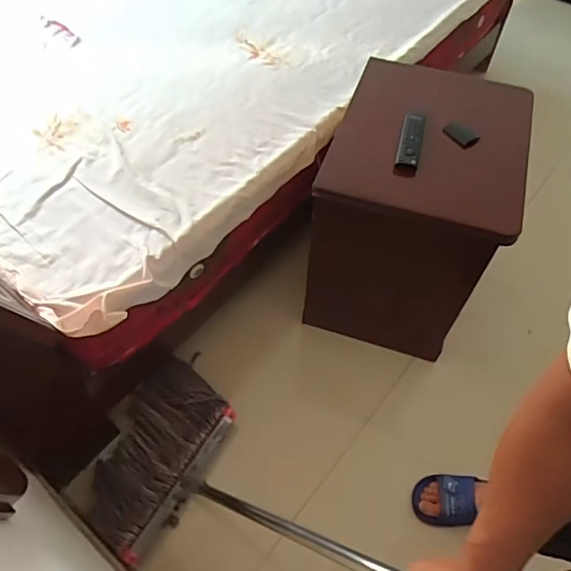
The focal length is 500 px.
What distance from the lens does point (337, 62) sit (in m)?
1.263

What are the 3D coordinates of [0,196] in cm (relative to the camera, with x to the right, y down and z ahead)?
(-57.0, -17.9, 99.4)

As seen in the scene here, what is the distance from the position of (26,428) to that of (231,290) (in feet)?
1.902

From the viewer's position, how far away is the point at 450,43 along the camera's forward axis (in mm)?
1485

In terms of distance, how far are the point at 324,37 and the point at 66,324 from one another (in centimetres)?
95.9

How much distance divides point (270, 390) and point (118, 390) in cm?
37.9

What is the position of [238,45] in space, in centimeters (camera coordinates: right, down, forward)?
(-11.8, -60.4, 124.7)

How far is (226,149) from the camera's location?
1.090m

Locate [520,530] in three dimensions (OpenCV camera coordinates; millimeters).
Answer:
(200, 209, 422)

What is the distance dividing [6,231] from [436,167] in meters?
0.858

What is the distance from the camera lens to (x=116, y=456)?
3.690 ft

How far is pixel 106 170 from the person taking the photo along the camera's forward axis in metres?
1.037

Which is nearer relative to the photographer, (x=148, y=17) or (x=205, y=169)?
(x=205, y=169)

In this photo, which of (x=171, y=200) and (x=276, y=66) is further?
(x=276, y=66)

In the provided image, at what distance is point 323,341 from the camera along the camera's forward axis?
54.18 inches

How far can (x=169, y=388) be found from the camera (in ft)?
4.101

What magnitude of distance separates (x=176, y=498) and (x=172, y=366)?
33.0 cm

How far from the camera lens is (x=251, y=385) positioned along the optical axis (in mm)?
1300

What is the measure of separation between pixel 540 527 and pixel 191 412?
34.49 inches

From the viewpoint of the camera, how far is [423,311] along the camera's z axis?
1.145m

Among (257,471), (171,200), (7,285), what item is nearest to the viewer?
(7,285)

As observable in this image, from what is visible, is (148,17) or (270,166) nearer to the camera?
(270,166)

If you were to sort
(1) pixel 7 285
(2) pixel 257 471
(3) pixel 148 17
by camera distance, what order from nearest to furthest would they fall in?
1. (1) pixel 7 285
2. (2) pixel 257 471
3. (3) pixel 148 17
